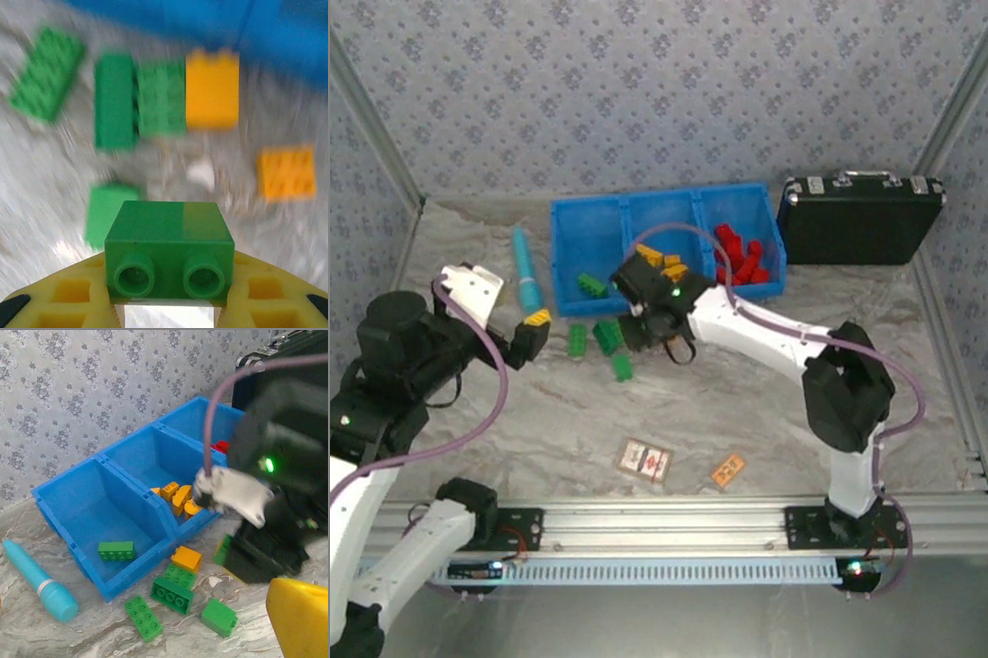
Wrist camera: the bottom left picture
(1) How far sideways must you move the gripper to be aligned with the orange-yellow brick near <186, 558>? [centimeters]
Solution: right: 9.3 cm
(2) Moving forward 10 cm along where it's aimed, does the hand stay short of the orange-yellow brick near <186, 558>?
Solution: yes
